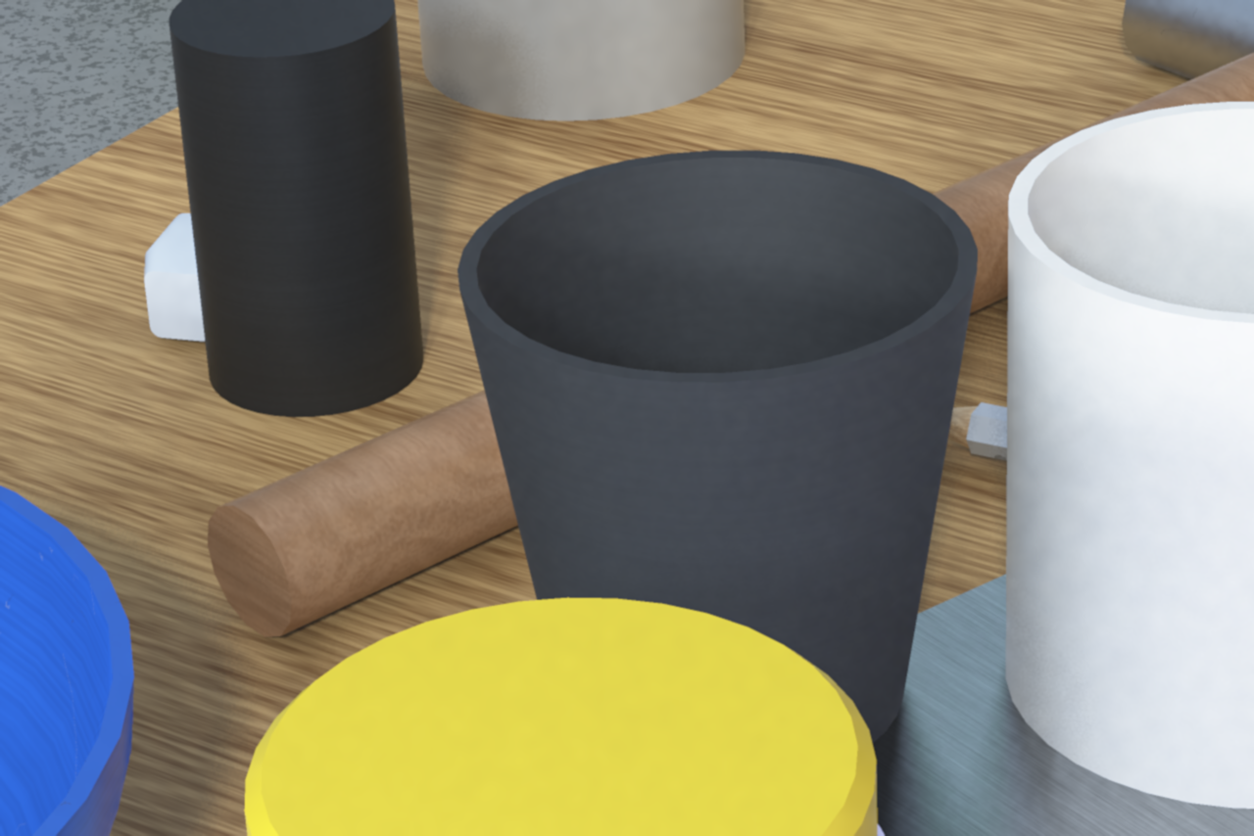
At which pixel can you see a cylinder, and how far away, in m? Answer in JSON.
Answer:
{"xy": [299, 201], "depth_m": 0.690}

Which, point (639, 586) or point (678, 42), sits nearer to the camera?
point (639, 586)

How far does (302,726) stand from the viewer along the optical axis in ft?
1.347

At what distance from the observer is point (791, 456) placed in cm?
55.1

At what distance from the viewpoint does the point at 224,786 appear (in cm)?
60.2

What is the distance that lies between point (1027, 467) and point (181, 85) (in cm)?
19.7

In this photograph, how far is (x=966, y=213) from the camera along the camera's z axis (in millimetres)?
722

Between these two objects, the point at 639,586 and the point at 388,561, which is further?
the point at 388,561

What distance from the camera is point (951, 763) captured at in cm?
59.4

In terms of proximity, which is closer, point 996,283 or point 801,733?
point 801,733

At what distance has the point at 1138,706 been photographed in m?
0.577

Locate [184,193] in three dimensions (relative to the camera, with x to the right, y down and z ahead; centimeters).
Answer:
(-9.7, -4.9, 80.4)

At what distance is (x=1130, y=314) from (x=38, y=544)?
16.9 cm

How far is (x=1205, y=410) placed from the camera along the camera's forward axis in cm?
54.7

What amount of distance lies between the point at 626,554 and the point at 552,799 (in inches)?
6.75

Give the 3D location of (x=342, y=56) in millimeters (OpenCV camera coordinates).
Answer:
(-53, -67, 679)

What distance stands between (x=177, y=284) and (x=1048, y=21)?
242mm

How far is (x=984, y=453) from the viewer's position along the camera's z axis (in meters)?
0.679
